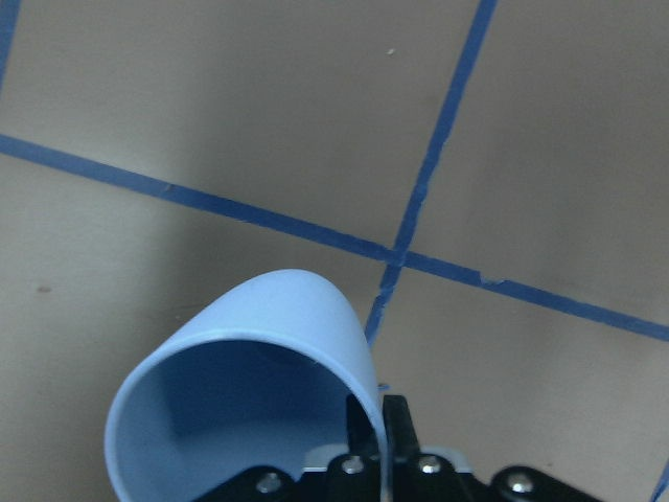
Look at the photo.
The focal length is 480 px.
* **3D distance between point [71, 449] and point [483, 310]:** 261 mm.
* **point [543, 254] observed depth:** 298 mm.
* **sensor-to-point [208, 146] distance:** 262 mm.
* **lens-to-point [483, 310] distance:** 300 mm.
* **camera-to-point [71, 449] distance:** 286 mm.
